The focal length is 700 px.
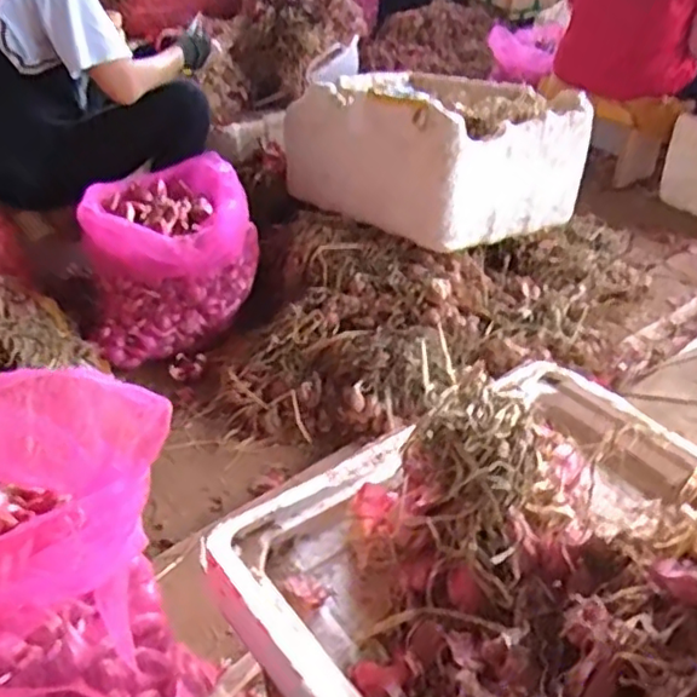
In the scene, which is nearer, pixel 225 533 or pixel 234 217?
pixel 225 533

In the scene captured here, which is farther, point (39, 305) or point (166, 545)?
point (39, 305)

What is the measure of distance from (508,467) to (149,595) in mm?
299

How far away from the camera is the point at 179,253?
1274 mm

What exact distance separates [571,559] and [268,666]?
21.4 centimetres

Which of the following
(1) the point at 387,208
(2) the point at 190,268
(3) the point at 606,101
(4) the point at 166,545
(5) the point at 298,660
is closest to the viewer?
(5) the point at 298,660

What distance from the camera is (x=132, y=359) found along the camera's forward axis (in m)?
1.341

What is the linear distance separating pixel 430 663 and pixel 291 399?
80.1 cm

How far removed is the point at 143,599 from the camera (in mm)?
546

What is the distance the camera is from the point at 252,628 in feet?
1.511

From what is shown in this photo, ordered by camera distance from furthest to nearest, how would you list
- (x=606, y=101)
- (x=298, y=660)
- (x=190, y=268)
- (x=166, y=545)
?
(x=606, y=101)
(x=190, y=268)
(x=166, y=545)
(x=298, y=660)

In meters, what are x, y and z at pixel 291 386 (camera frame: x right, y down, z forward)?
(-0.103, 0.068, 1.251)

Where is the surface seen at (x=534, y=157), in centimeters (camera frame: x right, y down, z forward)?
(37.6, -38.6, 141.7)

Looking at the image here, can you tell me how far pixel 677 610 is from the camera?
16.32 inches

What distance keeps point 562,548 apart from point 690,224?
1740mm

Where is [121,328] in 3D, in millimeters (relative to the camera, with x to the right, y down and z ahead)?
(-430, -38, 1326)

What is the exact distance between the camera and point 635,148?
2.065 meters

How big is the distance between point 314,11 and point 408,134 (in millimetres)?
746

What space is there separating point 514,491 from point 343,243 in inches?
38.86

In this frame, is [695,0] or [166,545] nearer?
[166,545]

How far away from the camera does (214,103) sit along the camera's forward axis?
1.724m

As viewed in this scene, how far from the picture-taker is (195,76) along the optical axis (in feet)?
5.404

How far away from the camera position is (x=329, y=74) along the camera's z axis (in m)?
1.762
